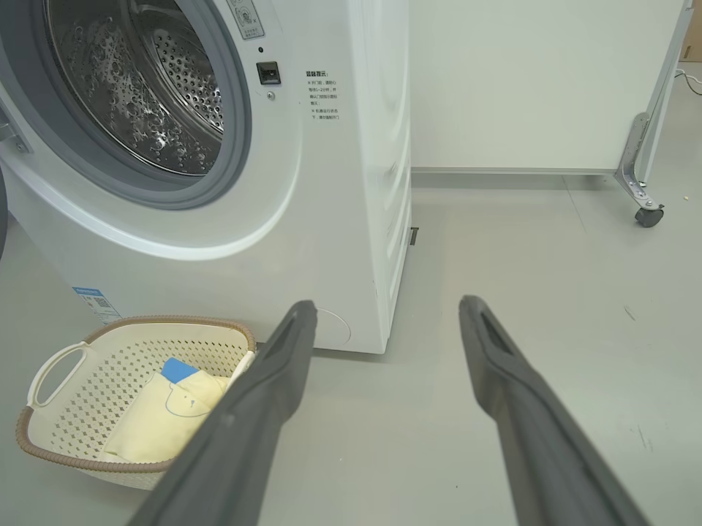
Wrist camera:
Of point (125, 149) and the metal leg at (641, 158), the one with the larger depth is the metal leg at (641, 158).
The vector from the white partition panel at (529, 80) to the small caster at (647, 217) has a length of 0.441 meters.
distance from point (153, 326) to the metal leg at (641, 158) is roughly 1.187 meters
The nearer to the camera, of point (153, 326) and the white partition panel at (529, 80), is point (153, 326).
Looking through the camera, the small caster at (647, 217) is about 0.808 meters away.
In this image, the depth of point (529, 54) is roughly 0.800 meters.
Point (243, 77) has a depth from the camera of 0.384 meters.
Relative to the camera, point (52, 345) sits at a depth of 0.778 meters.
